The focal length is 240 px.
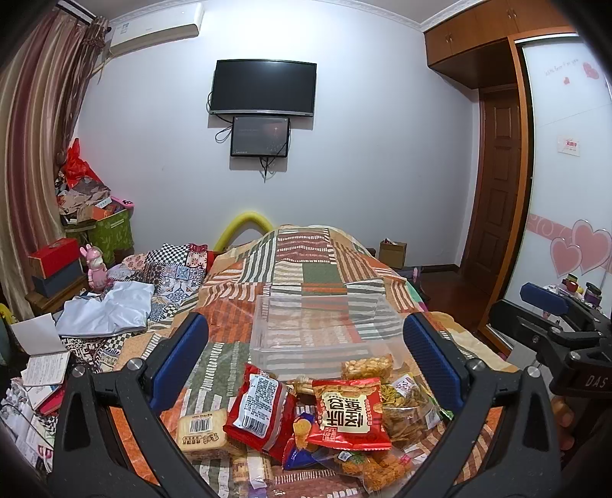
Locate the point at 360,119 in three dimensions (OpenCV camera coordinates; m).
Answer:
(0.410, -0.984, 1.588)

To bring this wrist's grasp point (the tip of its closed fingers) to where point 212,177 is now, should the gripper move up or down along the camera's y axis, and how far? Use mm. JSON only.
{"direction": "up", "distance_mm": 541}

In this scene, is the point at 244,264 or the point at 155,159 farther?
the point at 155,159

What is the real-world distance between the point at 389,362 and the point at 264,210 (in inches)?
60.32

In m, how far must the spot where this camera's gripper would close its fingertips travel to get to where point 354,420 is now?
0.157

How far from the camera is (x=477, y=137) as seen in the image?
1.734 metres

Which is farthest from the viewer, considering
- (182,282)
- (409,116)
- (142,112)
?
(409,116)

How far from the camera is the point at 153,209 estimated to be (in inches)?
60.05

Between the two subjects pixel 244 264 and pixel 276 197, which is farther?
pixel 276 197

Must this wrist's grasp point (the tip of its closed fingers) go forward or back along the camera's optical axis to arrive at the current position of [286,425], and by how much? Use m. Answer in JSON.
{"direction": "forward", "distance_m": 0.084}

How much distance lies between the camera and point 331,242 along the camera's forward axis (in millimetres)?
867

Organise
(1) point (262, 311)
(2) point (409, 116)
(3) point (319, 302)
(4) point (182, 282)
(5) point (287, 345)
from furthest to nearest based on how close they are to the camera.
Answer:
(2) point (409, 116) > (4) point (182, 282) > (3) point (319, 302) > (1) point (262, 311) > (5) point (287, 345)

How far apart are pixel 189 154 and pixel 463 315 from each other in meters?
2.381

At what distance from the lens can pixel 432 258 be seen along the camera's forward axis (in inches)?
85.05

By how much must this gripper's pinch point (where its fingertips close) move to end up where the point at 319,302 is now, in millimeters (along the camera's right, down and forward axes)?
(31, 101, 433)

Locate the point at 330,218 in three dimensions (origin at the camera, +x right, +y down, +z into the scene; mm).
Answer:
(186, -227, 1819)

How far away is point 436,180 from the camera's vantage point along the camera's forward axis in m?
1.873

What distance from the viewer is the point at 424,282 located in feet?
6.507

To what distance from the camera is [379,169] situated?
1.748m

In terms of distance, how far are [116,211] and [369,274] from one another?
175.6 centimetres

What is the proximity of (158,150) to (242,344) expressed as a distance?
1668mm

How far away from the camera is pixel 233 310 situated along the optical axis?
0.511m

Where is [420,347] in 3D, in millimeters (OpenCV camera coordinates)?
(51, 45, 89)

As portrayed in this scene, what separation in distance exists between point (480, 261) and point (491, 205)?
1.801ft

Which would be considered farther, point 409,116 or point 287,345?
point 409,116

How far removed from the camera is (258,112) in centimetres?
139.3

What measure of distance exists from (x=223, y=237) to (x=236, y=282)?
1.127m
